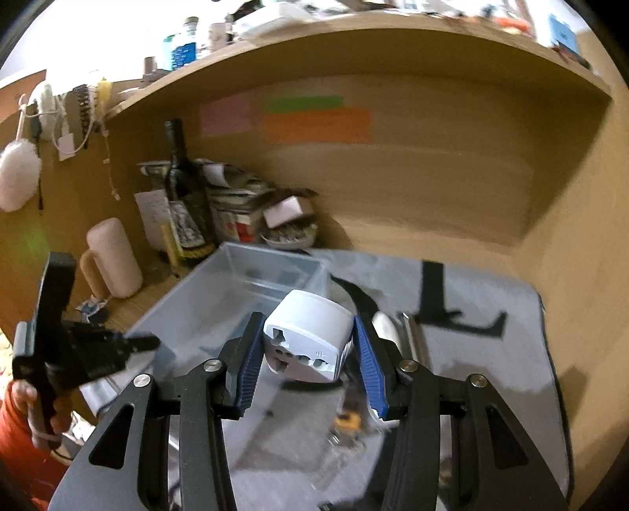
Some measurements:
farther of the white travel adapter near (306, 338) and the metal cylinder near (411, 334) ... The metal cylinder
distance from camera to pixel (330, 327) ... 101 mm
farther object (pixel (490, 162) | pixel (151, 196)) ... Pixel (151, 196)
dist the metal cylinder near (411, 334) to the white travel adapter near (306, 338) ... 220 mm
